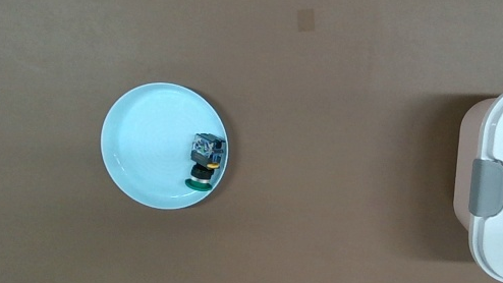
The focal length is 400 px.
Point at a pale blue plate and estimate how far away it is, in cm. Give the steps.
Position in the image: (152, 123)
Edges: (121, 189), (207, 103)
Apparent size = sqrt((207 - 121)^2 + (189 - 103)^2) = 122 px
Actual size ≈ 18.3 cm
Distance from the camera = focal length * actual size / apparent size = 400 * 18.3 / 122 = 60.0 cm
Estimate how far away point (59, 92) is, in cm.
57.3
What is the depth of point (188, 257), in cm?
61.7
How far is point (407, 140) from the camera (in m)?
0.578
